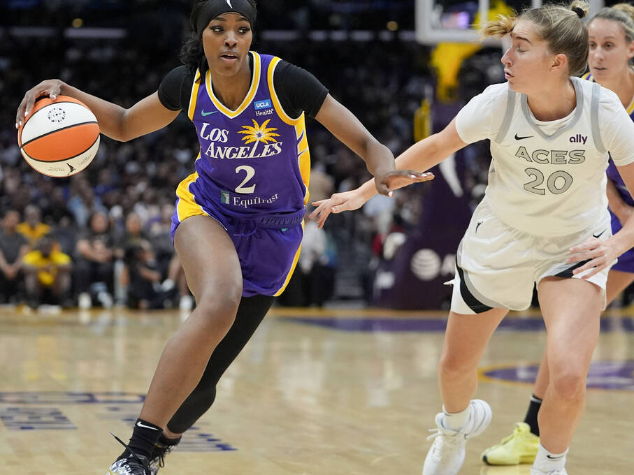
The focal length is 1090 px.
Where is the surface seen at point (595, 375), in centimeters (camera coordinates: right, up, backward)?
(214, -106, -830)

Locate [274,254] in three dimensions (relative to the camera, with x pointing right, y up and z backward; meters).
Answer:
(-0.17, -0.07, -4.36)

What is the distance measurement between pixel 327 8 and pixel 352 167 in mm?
6813

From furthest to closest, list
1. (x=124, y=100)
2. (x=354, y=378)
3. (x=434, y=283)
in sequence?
(x=124, y=100) → (x=434, y=283) → (x=354, y=378)

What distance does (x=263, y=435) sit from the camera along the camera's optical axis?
223 inches

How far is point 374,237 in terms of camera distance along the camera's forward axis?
55.3 feet

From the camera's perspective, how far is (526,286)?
4.21 m

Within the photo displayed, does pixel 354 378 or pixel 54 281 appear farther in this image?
pixel 54 281

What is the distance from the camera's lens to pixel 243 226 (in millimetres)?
4348

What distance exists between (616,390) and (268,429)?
9.35ft

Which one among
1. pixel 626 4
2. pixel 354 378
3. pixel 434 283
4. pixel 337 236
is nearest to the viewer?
pixel 626 4

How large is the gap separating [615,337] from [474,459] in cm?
668

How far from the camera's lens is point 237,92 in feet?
13.8

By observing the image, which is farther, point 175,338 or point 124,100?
point 124,100

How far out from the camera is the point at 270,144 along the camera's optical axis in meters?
4.22

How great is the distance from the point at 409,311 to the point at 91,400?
327 inches

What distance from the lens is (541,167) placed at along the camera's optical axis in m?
4.08

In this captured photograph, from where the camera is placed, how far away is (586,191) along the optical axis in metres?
4.12

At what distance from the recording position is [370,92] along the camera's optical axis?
79.8ft

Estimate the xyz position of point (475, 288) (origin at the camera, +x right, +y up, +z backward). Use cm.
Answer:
(62, -20, -426)

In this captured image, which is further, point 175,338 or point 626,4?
point 626,4

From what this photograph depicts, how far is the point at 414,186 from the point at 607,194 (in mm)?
13849

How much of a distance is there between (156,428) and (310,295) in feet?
39.1
